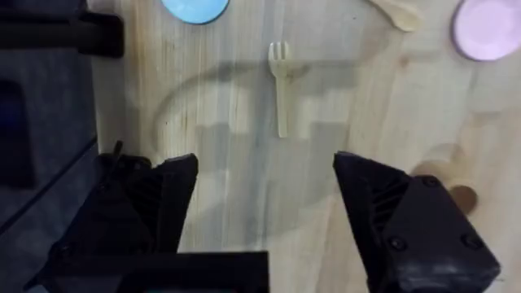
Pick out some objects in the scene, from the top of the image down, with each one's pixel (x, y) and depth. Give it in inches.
1. wooden spoon: [404, 17], 12.9 in
2. pink plate: [483, 29], 12.8 in
3. wooden fork: [279, 53], 13.6 in

